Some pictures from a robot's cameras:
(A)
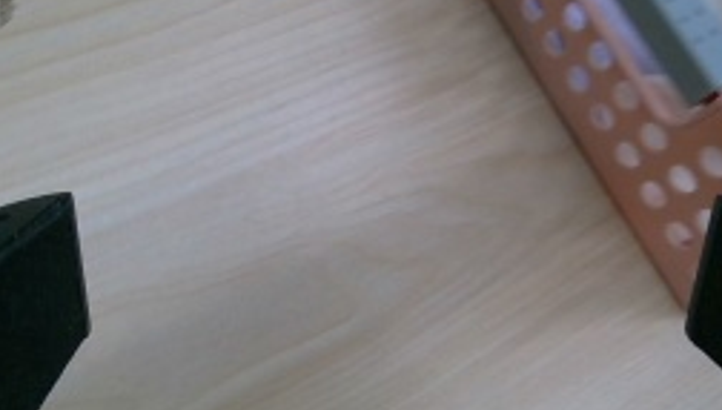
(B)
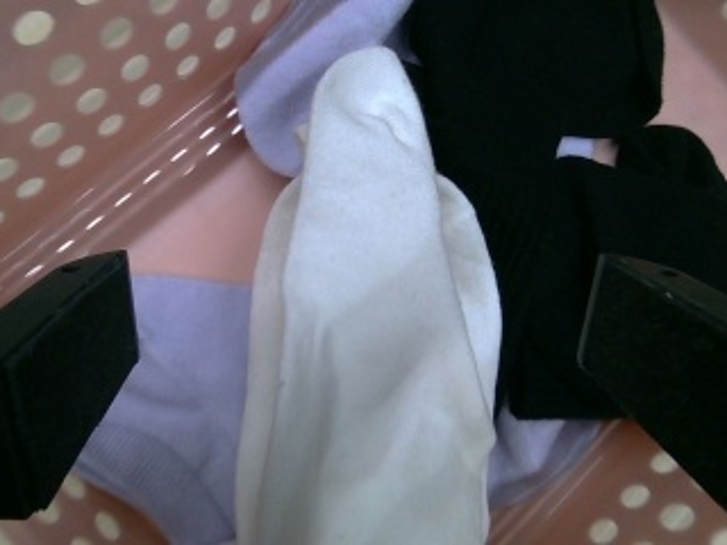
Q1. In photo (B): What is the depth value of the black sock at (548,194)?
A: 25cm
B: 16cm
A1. B

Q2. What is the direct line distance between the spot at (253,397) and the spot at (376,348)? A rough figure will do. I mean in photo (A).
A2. 4cm

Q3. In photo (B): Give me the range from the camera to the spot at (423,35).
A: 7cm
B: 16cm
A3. B

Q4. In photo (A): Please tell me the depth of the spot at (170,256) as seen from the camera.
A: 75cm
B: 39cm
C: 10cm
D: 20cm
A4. D

